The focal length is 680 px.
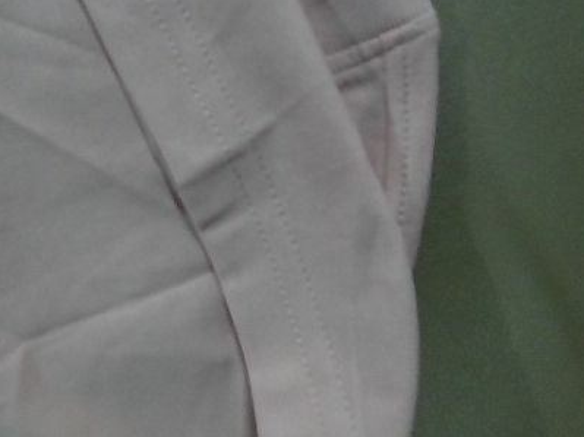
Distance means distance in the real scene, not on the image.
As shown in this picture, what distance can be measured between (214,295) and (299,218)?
0.087 ft

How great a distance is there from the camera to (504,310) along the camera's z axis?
0.532 ft

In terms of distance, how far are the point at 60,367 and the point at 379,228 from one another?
0.262 ft

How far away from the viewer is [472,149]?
16.0cm

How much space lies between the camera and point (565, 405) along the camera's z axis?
16.4 centimetres

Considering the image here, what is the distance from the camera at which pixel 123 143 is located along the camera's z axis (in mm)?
151

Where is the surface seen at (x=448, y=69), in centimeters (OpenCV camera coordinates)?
(3.6, -3.4, 15.9)

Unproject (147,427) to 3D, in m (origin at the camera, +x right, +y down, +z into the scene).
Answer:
(-0.034, 0.049, 0.156)

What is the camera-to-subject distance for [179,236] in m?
0.153

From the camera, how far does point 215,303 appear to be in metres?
0.155

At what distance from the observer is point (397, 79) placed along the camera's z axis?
15.6 cm

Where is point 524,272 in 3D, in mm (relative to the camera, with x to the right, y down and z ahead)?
(53, 12, 162)

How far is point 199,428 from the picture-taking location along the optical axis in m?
0.157

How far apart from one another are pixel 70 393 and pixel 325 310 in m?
0.062

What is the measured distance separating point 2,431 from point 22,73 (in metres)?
0.083

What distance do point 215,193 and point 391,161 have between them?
0.040 metres

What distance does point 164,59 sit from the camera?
150 millimetres

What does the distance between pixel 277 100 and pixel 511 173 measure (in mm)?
57
